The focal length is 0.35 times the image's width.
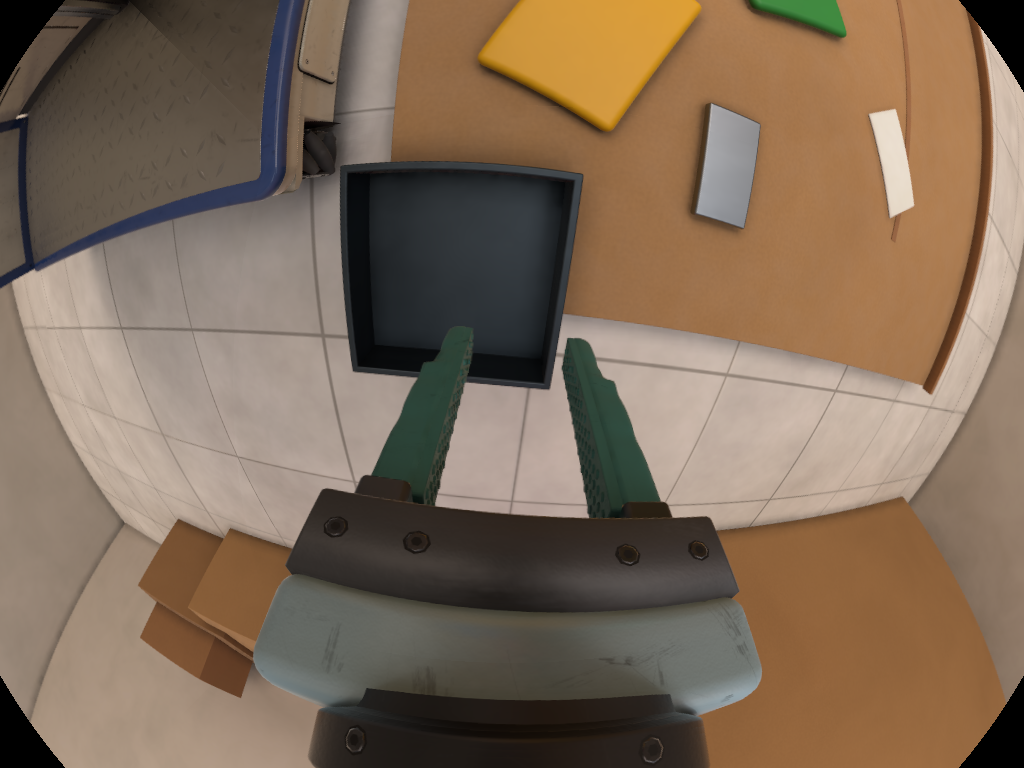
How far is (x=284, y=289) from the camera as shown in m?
0.42

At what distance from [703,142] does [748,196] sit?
77 mm

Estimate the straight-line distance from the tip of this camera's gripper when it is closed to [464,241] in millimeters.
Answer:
215

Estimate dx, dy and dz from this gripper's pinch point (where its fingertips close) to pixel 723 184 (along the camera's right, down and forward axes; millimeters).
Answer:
(218, -191, 116)

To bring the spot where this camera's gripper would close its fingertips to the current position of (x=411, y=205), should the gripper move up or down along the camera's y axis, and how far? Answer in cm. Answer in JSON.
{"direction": "up", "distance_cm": 16.1}

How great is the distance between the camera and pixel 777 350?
0.45 metres

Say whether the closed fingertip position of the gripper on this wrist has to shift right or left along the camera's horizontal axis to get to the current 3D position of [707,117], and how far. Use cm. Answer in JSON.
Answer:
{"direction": "right", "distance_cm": 19.6}

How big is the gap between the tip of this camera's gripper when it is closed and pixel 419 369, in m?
0.21

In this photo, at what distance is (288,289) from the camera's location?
41.7 centimetres

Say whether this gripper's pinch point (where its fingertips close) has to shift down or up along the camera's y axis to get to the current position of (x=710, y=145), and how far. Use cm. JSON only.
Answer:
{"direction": "up", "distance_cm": 22.5}

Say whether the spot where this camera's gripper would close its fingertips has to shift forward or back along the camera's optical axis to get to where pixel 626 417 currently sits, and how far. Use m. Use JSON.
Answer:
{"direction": "back", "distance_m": 0.057}

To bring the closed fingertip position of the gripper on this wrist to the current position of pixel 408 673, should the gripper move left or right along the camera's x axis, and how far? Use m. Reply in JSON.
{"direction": "left", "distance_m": 0.017}

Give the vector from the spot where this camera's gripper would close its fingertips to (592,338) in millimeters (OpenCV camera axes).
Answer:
(102, -42, 285)

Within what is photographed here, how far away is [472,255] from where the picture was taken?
0.34 metres

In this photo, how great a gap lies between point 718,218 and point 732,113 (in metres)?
0.12

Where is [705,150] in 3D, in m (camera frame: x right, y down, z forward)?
(0.196, -0.237, 0.268)

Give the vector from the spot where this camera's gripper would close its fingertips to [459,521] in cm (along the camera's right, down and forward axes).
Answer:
(-1.2, 4.2, -10.8)

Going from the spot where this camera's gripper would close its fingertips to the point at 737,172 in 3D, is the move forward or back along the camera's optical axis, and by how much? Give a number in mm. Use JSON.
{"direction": "forward", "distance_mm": 107}

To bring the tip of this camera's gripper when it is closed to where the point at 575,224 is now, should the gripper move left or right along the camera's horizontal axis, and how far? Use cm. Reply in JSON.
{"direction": "right", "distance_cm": 5.0}

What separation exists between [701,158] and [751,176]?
2.49 inches
